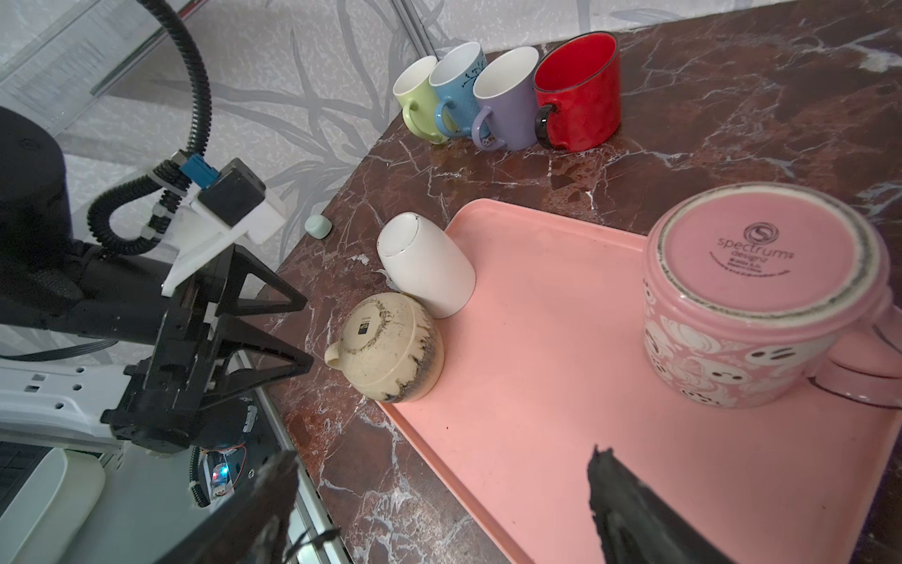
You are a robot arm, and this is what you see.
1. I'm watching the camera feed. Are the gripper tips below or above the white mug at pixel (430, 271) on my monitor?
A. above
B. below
B
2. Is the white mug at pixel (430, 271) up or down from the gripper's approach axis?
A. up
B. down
B
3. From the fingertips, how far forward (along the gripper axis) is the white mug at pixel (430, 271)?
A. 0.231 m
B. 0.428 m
A
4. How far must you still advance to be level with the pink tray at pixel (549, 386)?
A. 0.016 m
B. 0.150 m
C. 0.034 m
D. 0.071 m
B
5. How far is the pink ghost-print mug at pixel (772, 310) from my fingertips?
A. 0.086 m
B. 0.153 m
B
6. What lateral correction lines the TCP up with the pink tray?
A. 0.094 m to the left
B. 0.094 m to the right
B
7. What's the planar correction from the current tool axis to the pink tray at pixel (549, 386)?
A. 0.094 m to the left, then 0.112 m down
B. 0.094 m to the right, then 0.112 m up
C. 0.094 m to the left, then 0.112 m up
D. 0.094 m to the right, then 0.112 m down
D
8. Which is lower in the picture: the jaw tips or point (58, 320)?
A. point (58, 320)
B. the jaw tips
B
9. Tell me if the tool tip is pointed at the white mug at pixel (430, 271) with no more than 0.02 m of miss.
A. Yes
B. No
B
